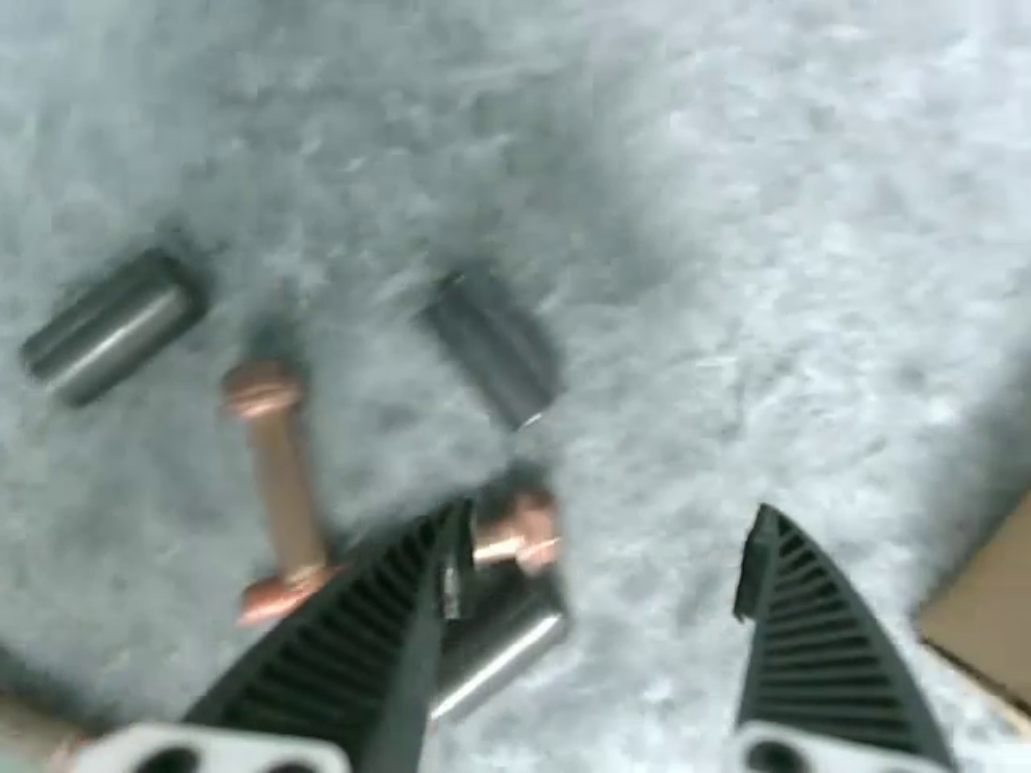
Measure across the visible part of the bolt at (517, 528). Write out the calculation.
True size ~ 1.5 cm
Endpoints: (517, 496), (517, 561)
Apparent size = 561 - 496 = 65 px
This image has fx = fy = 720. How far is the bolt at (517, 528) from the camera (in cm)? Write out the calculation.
Distance from the camera = focal length * true size / apparent size = 720 * 1.5 / 65 = 16.6 cm
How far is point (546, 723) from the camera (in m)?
0.180
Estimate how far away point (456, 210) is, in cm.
17.0
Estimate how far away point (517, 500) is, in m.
0.172
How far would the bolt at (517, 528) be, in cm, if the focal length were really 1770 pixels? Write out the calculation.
Distance from the camera = focal length * true size / apparent size = 1770 * 1.5 / 65 = 40.8 cm
